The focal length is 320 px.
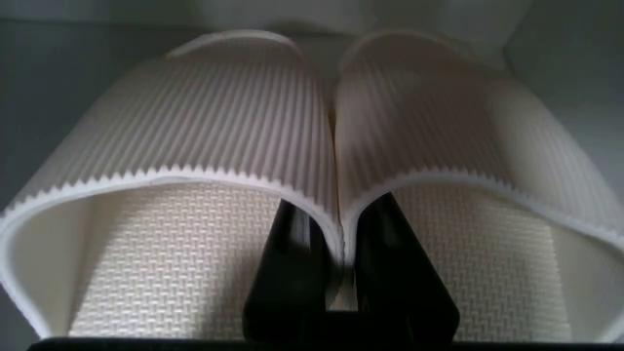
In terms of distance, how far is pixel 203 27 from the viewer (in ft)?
0.789

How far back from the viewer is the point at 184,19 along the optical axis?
9.29 inches

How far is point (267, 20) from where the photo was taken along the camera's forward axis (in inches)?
9.10

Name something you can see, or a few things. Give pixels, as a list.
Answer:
- white slippers (214, 156)
